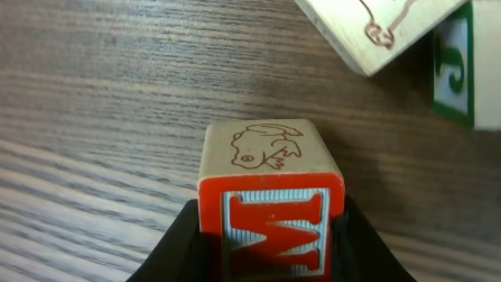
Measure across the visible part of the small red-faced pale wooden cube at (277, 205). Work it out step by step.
Actual size: about 3.1 cm
Opposite edges: (200, 205), (343, 205)
Apparent size = 343 - 200 = 143 px
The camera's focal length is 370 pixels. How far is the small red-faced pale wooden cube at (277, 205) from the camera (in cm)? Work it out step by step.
Depth = focal length * actual size / apparent size = 370 * 3.1 / 143 = 8.0 cm
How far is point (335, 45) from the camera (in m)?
0.097
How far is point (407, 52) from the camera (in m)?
0.110
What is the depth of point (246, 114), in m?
0.117
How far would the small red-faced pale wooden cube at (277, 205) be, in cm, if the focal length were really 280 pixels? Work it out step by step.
Depth = focal length * actual size / apparent size = 280 * 3.1 / 143 = 6.1 cm
